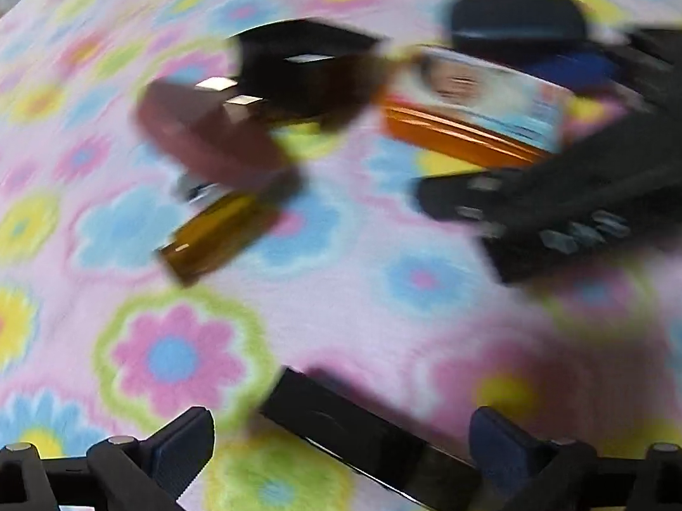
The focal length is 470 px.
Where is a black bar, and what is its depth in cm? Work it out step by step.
Location: (366, 446)
Edge pixels: (272, 391), (467, 497)
Size in the image = sqrt((467 - 272)^2 + (497 - 391)^2) = 222 px
Actual size: about 7.6 cm
Depth = focal length * actual size / size in the image = 470 * 7.6 / 222 = 16.1 cm
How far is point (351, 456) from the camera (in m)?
0.15
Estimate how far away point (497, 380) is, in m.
0.17
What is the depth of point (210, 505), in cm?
16.7
